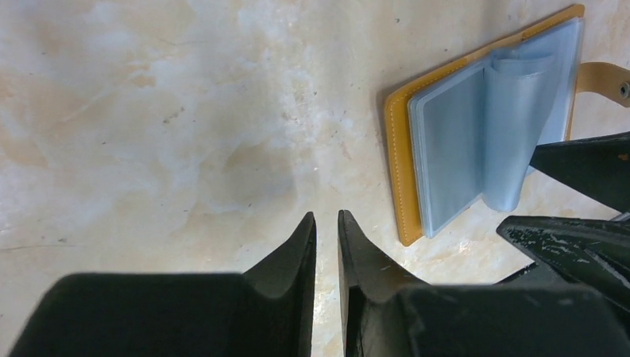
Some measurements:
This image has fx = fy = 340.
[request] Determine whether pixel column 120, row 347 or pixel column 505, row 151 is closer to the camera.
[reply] pixel column 120, row 347
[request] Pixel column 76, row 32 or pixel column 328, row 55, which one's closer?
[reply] pixel column 76, row 32
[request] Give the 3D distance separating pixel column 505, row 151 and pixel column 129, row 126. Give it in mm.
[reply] approx. 197mm
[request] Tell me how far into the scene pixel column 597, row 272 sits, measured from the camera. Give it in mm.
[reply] approx. 143mm
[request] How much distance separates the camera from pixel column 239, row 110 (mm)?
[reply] approx. 141mm
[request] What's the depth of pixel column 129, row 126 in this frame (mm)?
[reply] approx. 125mm
